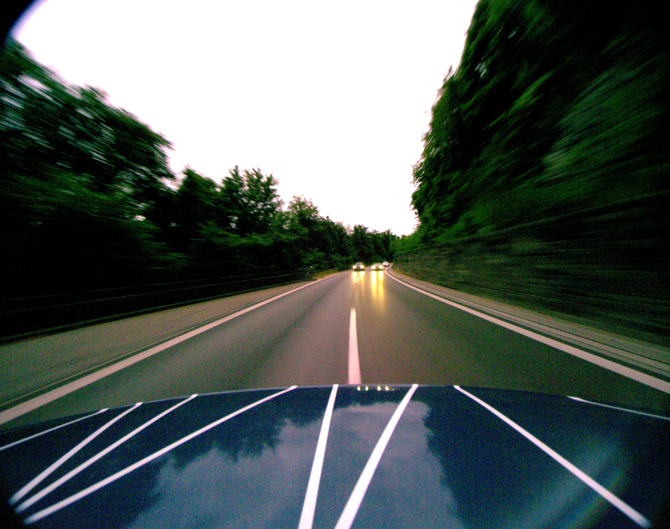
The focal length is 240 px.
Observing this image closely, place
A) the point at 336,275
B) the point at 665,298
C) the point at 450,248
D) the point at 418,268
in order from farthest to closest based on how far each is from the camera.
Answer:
1. the point at 336,275
2. the point at 418,268
3. the point at 450,248
4. the point at 665,298

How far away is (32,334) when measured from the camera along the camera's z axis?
7.66 metres

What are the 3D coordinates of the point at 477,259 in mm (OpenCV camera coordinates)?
(5696, -287, 9518)

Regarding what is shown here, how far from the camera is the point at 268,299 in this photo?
11684 millimetres

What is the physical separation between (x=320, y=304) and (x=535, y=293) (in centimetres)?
702

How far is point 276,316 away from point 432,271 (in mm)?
11317

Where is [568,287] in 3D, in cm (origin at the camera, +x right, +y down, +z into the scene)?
(538, 48, 544)

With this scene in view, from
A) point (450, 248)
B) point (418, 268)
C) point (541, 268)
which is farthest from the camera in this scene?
point (418, 268)

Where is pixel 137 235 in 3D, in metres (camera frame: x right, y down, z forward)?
(-11.14, -1.77, 13.15)

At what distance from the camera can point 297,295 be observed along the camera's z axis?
12646mm

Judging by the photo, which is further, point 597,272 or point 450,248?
point 450,248

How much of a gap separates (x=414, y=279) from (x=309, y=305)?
13428 millimetres

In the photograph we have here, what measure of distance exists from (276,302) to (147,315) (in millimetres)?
5755

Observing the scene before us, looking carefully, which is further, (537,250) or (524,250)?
(524,250)

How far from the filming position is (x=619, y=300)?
4.41m

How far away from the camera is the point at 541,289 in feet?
20.3

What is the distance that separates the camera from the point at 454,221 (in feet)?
87.0

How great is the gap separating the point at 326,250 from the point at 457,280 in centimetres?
4786

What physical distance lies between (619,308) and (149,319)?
1392 centimetres

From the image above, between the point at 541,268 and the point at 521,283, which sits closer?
the point at 541,268

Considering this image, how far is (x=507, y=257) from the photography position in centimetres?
762

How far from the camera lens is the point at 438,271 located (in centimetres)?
1405

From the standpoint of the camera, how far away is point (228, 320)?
738 centimetres
